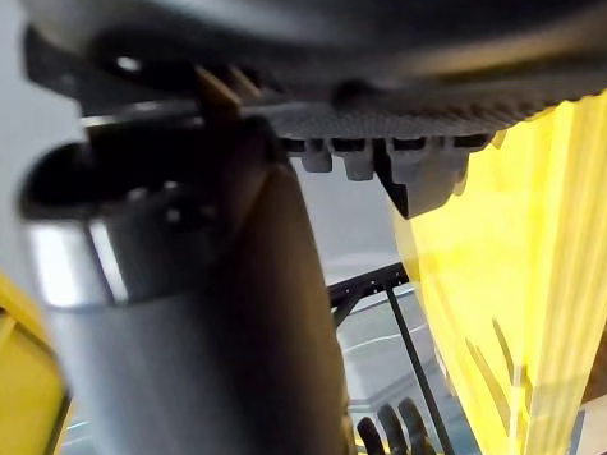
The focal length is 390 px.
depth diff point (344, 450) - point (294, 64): 2 cm.
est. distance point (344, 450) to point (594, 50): 8 cm.
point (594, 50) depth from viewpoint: 5 cm.
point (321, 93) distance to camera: 6 cm.
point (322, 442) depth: 7 cm.
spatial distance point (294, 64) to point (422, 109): 2 cm.
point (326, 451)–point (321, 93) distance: 6 cm.
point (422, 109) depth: 6 cm.
